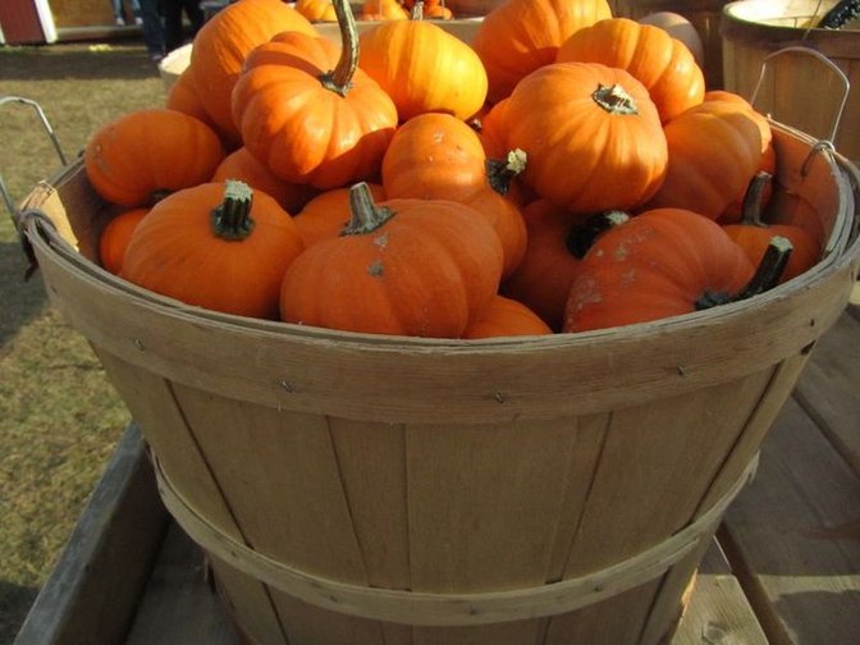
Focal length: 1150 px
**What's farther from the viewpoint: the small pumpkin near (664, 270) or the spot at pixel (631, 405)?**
The small pumpkin near (664, 270)

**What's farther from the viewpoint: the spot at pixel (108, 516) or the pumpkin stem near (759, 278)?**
The spot at pixel (108, 516)

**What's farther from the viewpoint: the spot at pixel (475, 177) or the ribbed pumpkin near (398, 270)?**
The spot at pixel (475, 177)

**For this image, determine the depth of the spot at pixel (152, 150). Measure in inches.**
27.7 inches

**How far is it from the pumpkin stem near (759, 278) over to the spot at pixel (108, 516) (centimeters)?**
45.3 centimeters

